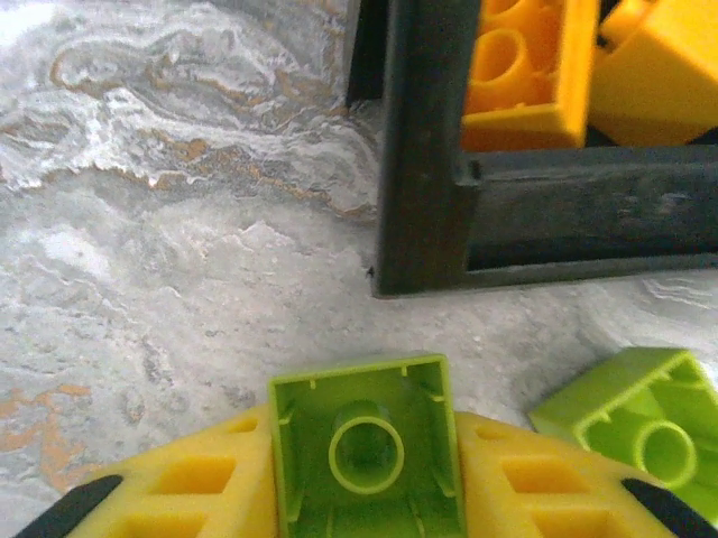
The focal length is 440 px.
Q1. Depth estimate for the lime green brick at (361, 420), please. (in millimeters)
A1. 81 millimeters

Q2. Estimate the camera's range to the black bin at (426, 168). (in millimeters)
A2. 61 millimeters

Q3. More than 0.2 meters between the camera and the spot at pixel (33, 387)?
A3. Nope

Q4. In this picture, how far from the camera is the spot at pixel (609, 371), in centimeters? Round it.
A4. 11 centimeters

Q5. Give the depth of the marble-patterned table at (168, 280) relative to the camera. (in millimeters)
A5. 103 millimeters

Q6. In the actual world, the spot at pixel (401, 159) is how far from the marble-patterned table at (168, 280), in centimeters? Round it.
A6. 7 centimeters

